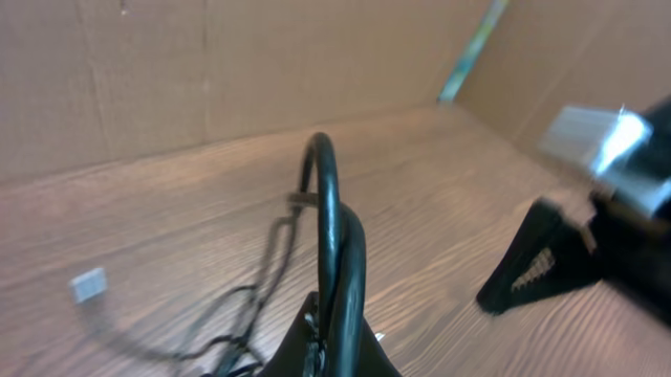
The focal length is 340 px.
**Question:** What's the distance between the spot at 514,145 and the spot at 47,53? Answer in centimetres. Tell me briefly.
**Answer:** Between the spot at 514,145 and the spot at 47,53, the distance is 96.5 centimetres.

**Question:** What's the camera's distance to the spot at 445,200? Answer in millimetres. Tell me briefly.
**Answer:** Measured from the camera, the spot at 445,200 is 667 millimetres away.

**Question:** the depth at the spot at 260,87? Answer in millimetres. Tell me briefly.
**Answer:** Relative to the camera, the spot at 260,87 sits at a depth of 593 millimetres.

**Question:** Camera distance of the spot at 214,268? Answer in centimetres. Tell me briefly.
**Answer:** From the viewpoint of this photo, the spot at 214,268 is 43.8 centimetres away.

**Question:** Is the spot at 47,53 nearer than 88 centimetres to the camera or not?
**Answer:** Yes

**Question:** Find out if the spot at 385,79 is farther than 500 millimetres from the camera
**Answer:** Yes

